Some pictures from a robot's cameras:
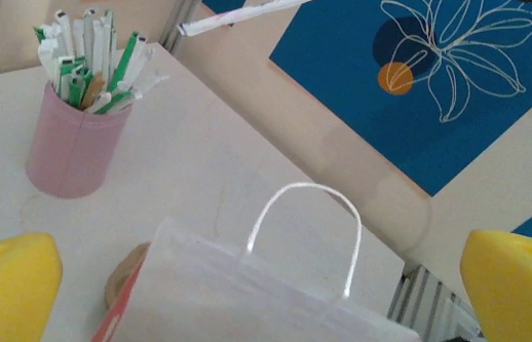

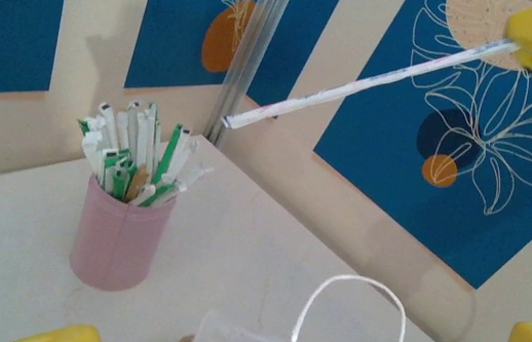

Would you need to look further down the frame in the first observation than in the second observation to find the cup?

no

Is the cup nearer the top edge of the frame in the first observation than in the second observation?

yes

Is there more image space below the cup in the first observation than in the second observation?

yes

